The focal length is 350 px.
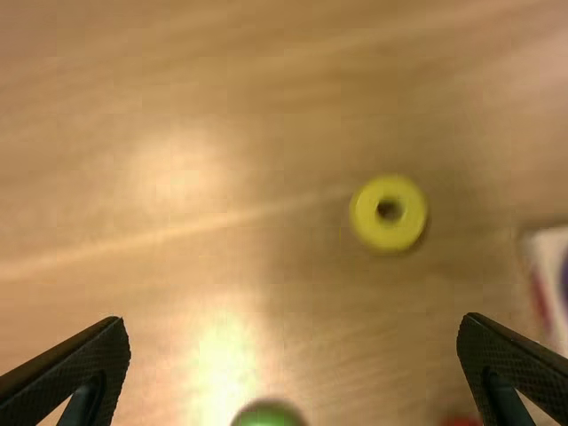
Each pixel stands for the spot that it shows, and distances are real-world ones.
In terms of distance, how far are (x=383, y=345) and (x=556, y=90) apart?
218 mm

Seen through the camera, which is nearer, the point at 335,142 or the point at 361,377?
the point at 361,377

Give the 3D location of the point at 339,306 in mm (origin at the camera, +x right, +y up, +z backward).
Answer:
(35, -64, -231)

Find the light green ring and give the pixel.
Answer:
(268,414)

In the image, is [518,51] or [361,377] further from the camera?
[518,51]

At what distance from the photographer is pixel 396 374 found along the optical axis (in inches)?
8.79

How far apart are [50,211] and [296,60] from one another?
0.211 meters

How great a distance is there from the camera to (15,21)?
271 mm

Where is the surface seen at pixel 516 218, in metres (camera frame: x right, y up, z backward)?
(0.156, -0.005, -0.234)

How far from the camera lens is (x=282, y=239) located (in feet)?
0.785

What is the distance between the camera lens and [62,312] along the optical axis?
0.238 m

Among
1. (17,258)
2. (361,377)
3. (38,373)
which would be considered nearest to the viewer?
(38,373)

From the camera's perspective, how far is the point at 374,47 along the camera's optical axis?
256 mm

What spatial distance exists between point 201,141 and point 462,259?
200 millimetres

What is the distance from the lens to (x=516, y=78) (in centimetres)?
24.8

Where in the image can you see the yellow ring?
(390, 214)

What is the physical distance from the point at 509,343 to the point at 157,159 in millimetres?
238

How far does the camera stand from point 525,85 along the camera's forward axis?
24.7cm

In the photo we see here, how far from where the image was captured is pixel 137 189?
24.8 cm
